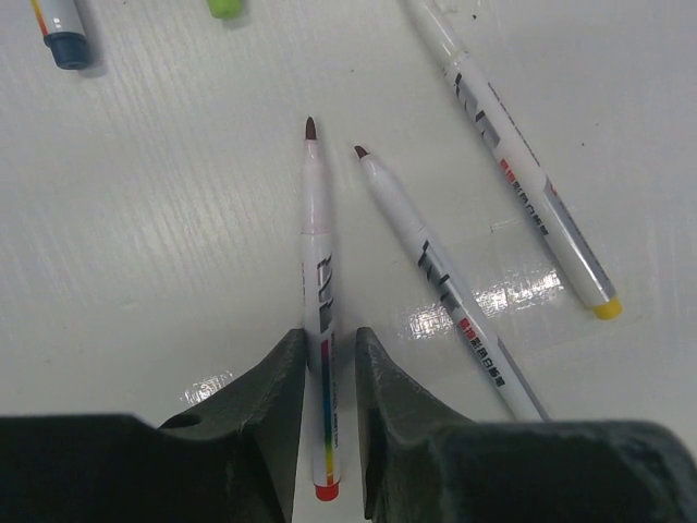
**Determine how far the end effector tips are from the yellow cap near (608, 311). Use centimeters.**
9.5 cm

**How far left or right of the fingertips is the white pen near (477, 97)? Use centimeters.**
4.5 cm to the right

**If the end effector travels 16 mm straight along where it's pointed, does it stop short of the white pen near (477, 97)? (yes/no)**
Yes

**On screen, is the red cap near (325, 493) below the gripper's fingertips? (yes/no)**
Yes

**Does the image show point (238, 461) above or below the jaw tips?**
Below

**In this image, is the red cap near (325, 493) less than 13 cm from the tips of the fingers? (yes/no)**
Yes

